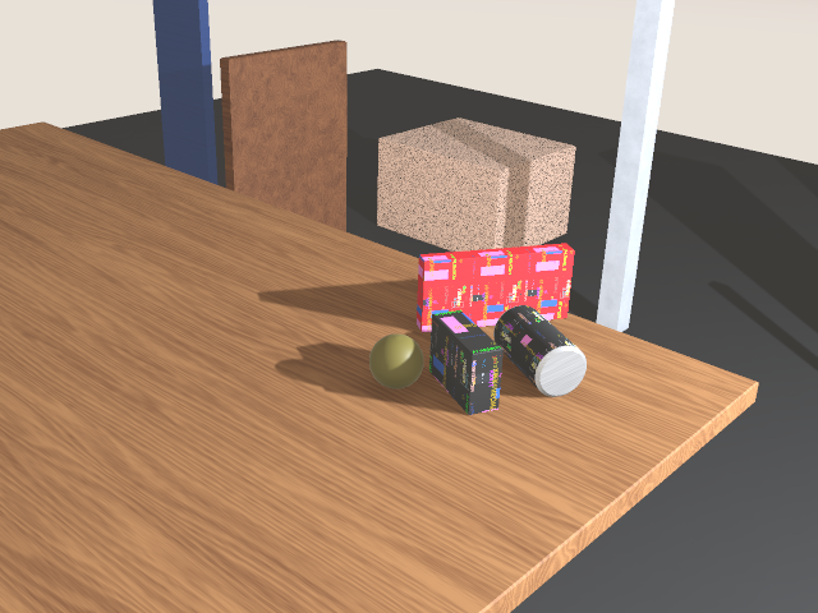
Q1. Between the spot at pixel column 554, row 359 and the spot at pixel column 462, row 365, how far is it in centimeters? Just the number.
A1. 10.7

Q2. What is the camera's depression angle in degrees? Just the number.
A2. 25

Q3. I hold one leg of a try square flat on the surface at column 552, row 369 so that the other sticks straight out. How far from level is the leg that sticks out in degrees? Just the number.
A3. 0

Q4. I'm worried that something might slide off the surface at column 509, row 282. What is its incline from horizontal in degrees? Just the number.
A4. 90

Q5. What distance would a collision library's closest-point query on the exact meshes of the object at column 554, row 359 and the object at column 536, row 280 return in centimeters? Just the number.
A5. 7.3

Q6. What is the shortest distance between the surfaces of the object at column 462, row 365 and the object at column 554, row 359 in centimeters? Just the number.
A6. 4.7

